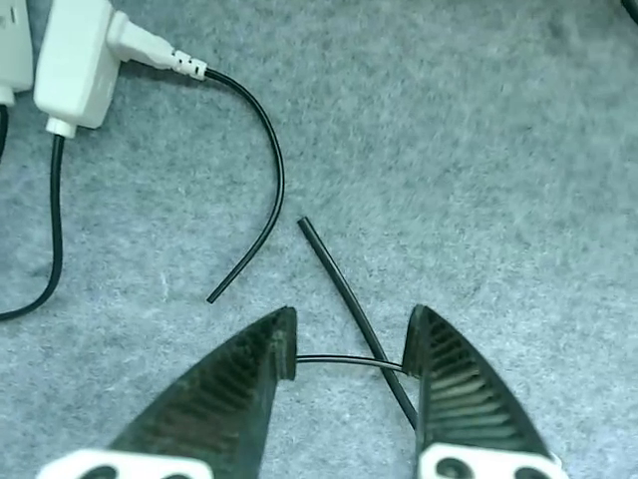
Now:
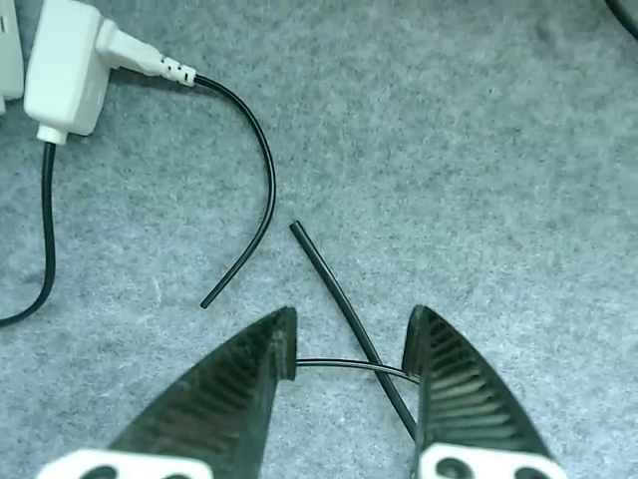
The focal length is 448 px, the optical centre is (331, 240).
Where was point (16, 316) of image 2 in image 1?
[22, 310]
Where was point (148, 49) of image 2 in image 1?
[159, 42]
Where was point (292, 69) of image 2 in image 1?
[303, 63]
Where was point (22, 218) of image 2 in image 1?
[29, 210]
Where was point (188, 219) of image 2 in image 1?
[196, 213]
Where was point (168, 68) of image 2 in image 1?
[179, 61]
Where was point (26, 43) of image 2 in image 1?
[36, 35]
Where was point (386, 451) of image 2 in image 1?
[390, 448]
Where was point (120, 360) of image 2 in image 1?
[126, 354]
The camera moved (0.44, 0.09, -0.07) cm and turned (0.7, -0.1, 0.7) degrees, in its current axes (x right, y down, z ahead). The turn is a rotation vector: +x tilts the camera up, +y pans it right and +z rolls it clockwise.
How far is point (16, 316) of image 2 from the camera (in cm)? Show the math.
Same point in image 1: (22, 310)
Lens distortion: small
Without the rotation = (22, 310) rotated by (-0.7, 0.1, -0.7) degrees = (23, 319)
Parallax in x = 23 - 16 = 7 px, too small to triangulate
Depth ≈ 20.9 cm
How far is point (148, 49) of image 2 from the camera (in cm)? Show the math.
Same point in image 1: (159, 42)
Lens distortion: small
Without the rotation = (159, 42) rotated by (-0.7, 0.1, -0.7) degrees = (158, 51)
Parallax in x = 158 - 148 = 10 px
Pixels from centre = 158 - 331 = -173 px
Depth = (focal length * move right - pixels from centre * move ahead) / parallax = (448 * 0.44 - (-173) * (-0.07)) / 10 = (197.12 - 12.11) / 10 = 185.01 / 10 = 18.5 cm
